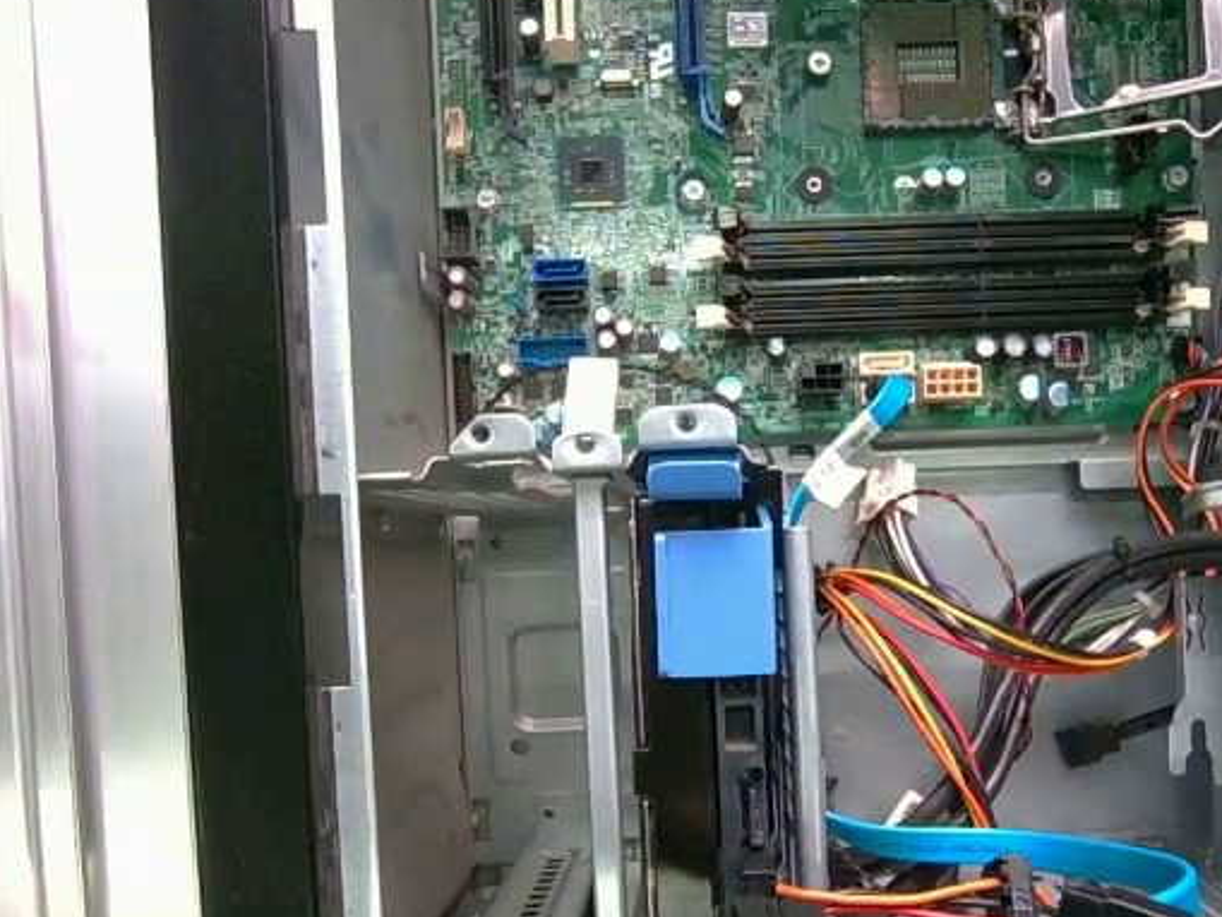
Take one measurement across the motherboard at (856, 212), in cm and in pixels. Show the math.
Real size ≈ 23.3 cm
Opposite edges: (445, 212), (1179, 212)
Size in pixels = 1179 − 445 = 734 px
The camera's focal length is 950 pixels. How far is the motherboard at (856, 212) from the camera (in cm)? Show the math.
Distance = focal length × real size / size in pixels = 950 × 23.3 / 734 = 30.2 cm
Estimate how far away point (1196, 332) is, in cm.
31.2
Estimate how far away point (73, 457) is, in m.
0.150
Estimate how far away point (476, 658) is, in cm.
32.2
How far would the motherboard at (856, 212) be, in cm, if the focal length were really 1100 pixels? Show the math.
Distance = focal length × real size / size in pixels = 1100 × 23.3 / 734 = 34.9 cm
